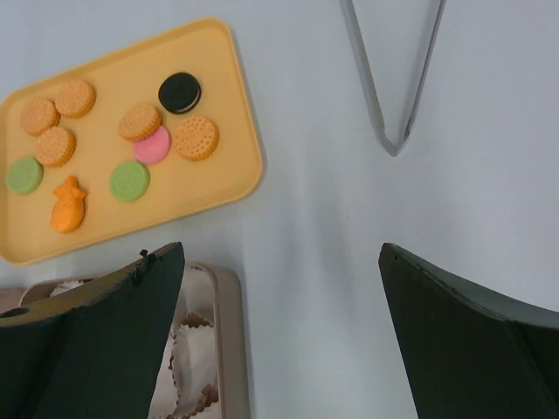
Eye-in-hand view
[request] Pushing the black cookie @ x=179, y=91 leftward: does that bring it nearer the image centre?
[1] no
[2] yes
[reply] 1
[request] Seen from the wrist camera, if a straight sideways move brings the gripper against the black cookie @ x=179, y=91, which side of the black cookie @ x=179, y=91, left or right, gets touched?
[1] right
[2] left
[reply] 1
